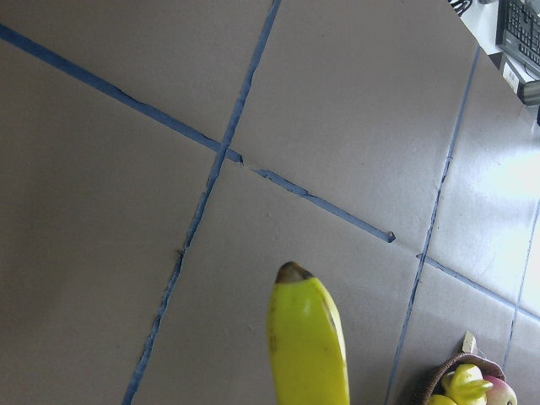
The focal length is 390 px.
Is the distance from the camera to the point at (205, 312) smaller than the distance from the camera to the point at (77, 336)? no
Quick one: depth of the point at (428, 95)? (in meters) ~0.61 m
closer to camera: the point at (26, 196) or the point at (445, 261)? the point at (26, 196)
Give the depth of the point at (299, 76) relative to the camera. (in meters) ~0.45 m
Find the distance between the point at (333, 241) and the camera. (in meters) ~0.50 m
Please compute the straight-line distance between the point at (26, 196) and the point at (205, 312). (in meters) ~0.19 m
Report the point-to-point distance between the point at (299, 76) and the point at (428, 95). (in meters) ~0.26 m
